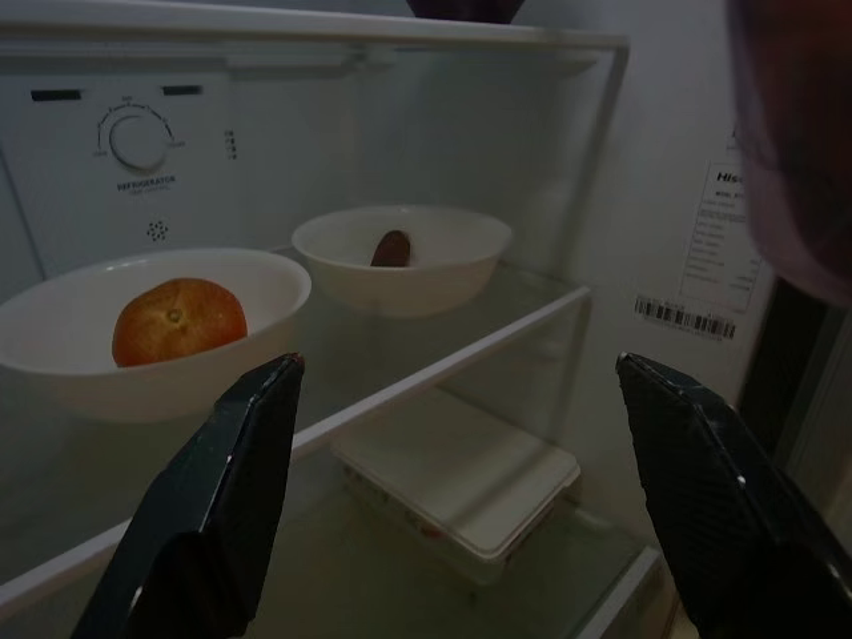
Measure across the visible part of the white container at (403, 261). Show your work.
Physical size: about 12.6 cm
Endpoints: (309, 261), (497, 261)
Size in the image = 497 - 309 = 188 px
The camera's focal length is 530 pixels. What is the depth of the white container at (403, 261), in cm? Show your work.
Distance = focal length * physical size / size in the image = 530 * 12.6 / 188 = 35.5 cm
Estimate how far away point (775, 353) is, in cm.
35.1
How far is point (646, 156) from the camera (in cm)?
37.0
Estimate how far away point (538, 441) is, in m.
0.525
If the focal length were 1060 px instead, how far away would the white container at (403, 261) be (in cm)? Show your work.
Distance = focal length * physical size / size in the image = 1060 * 12.6 / 188 = 71.0 cm
